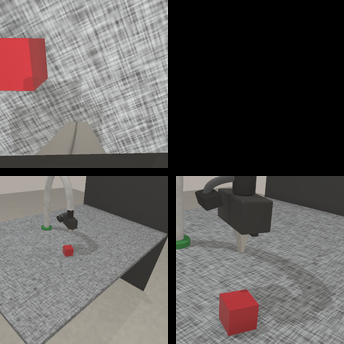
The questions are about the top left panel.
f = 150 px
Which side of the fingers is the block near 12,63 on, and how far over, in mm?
72 millimeters to the left
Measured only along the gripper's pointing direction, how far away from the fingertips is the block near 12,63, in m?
0.06 meters
